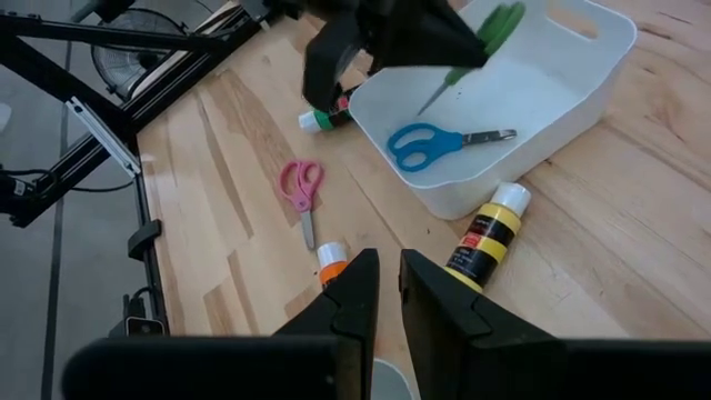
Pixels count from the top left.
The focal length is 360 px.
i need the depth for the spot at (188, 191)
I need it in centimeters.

51.3

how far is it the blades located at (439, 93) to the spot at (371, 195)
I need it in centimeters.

12.9

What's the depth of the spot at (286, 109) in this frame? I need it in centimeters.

50.4

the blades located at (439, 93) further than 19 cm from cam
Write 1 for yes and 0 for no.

1

